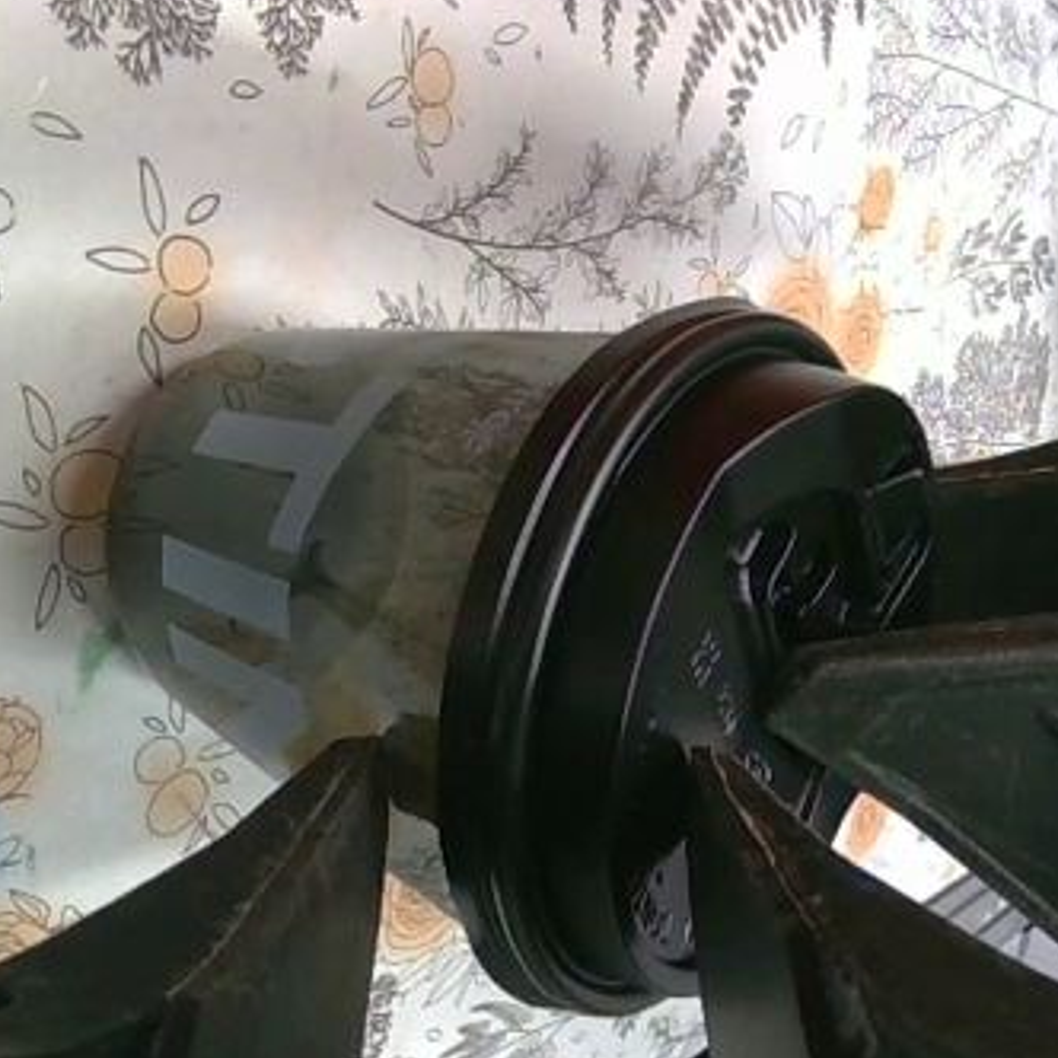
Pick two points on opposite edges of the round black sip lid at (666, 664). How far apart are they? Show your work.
Real size ≈ 9.1 cm
Opposite edges: (545, 1000), (790, 323)
Size in the image = √((790 - 545)² + (1000 - 323)²) = 720 px
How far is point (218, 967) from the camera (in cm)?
8.0
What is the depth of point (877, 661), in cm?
16.1
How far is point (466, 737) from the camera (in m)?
0.139
